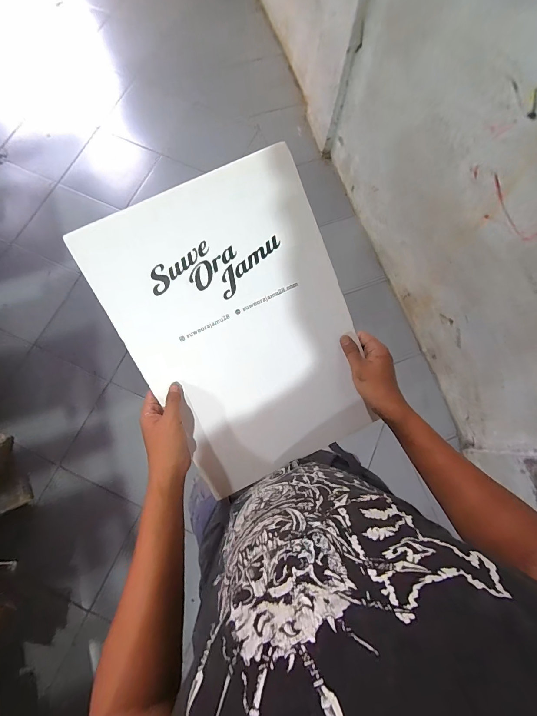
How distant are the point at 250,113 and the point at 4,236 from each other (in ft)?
4.81

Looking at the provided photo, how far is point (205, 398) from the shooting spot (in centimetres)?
46.4

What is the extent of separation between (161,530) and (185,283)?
0.994 feet

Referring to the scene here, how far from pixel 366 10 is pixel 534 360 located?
4.355ft

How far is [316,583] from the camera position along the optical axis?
0.828 ft

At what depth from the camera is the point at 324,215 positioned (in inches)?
80.56

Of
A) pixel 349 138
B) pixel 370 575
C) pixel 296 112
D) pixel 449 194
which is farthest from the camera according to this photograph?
pixel 296 112

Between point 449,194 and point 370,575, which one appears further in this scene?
point 449,194

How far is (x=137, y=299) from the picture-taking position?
417 millimetres

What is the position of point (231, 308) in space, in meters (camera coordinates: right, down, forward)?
(-0.051, -0.068, 0.441)

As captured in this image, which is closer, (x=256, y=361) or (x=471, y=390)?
(x=256, y=361)

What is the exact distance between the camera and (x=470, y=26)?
0.86m

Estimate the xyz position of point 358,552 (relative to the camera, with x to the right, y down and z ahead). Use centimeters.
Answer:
(7.9, 17.1, 28.5)

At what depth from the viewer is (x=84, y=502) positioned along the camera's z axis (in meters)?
1.34

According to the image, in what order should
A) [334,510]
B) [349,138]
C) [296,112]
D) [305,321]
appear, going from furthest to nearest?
[296,112] → [349,138] → [305,321] → [334,510]

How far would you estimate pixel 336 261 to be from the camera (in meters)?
2.01

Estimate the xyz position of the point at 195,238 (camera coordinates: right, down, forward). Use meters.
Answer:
(-0.093, -0.153, 0.414)

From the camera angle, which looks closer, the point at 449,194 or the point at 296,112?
the point at 449,194

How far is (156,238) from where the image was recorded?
1.336 feet

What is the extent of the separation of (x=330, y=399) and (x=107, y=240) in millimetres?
365

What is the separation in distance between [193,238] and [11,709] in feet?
5.16

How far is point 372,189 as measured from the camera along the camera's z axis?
1492 mm

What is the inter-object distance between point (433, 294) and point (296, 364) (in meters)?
1.08
